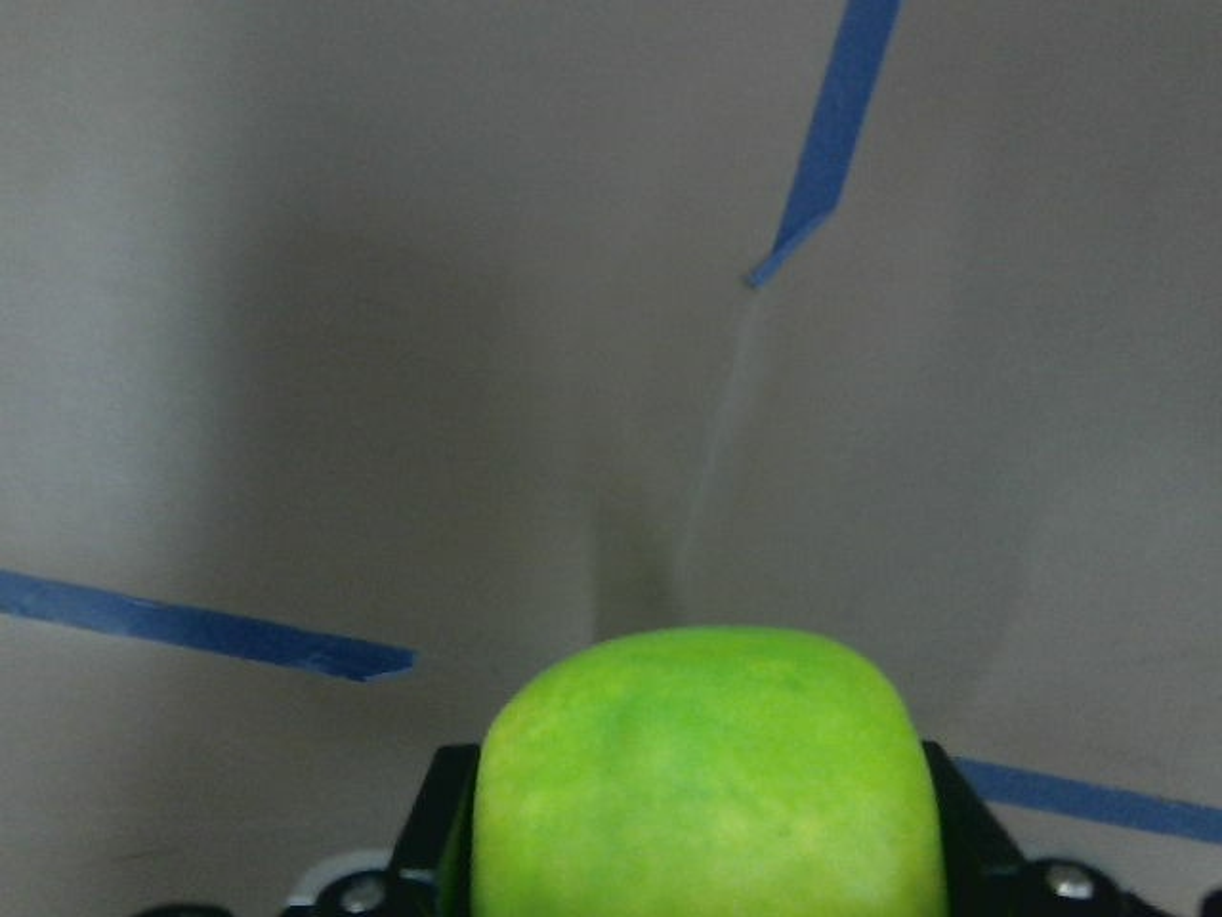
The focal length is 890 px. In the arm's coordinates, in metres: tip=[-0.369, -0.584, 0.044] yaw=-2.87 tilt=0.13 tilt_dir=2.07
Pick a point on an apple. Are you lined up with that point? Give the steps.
Apple: pixel (684, 772)
Where the gripper would land: (666, 674)
Gap right in the image ≈ -0.002 m
Gap up in the image ≈ 0.018 m (measured parallel to the ground, though from here the point appears below the landing spot)
Image right, in the arm's axes = (cos(yaw), sin(yaw)) = (cos(-2.87), sin(-2.87)) = (-0.963, -0.268)
Image up, in the arm's axes = (-sin(yaw), cos(yaw)) = (0.268, -0.963)
Move = gap right · image right + gap up · image up = -0.002 · (-0.963, -0.268) + 0.018 · (0.268, -0.963) = (0.007, -0.017) m
Target = tip + move = (-0.369, -0.584) + (0.007, -0.017) = (-0.362, -0.601) m
Length of the move = √(0.007² + (-0.017)²) = 0.018 m
Lined up (within 0.02 m)? 0.018 < 0.02, so yes
